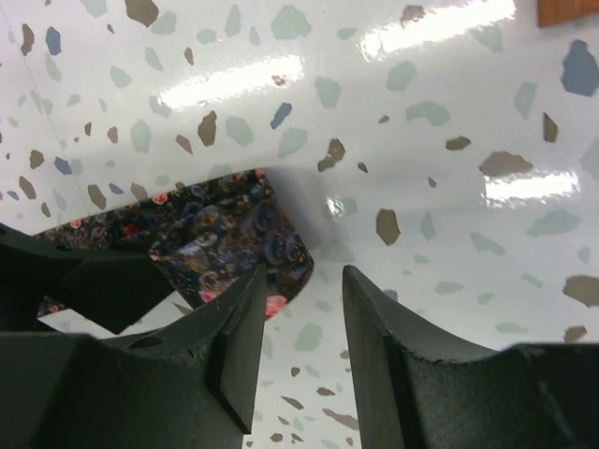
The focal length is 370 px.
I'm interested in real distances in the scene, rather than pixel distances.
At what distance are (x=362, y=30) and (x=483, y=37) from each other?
0.166ft

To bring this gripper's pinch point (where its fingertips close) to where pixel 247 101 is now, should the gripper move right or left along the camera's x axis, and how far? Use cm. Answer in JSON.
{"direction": "left", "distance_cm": 3.0}

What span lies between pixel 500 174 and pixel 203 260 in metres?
0.14

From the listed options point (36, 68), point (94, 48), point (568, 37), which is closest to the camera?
point (568, 37)

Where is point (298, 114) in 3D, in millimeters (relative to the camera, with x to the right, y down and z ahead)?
(-5, -59, 188)

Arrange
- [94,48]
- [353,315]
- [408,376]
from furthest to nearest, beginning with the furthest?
[94,48] > [353,315] > [408,376]

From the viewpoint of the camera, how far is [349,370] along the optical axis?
242 millimetres

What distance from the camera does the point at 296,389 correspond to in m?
0.27

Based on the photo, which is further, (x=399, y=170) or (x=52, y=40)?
(x=52, y=40)

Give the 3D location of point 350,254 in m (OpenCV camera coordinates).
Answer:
(0.025, 0.014, 0.209)

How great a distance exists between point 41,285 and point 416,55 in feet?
0.76

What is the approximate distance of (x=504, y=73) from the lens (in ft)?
0.50

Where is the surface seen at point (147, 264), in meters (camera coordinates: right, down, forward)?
(-0.098, 0.021, 0.226)

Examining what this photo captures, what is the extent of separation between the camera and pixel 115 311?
232mm

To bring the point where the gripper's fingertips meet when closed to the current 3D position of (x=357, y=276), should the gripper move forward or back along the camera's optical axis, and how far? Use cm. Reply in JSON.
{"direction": "back", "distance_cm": 2.1}

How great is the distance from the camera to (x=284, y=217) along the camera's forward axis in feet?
0.63

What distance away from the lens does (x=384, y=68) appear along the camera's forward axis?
0.545 ft

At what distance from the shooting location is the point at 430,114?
0.17 metres

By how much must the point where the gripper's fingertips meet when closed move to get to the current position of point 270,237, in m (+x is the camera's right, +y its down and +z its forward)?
(-0.016, -0.014, 0.033)

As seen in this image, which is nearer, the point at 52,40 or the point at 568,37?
the point at 568,37

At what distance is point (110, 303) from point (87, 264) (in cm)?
3.1

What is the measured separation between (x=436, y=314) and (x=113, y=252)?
0.20 m

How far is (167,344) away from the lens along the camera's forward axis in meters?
0.07

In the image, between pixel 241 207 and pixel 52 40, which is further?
pixel 52 40

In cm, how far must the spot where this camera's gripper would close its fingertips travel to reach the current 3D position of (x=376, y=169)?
7.0

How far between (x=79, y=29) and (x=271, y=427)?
305mm

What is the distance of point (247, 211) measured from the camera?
0.18 metres
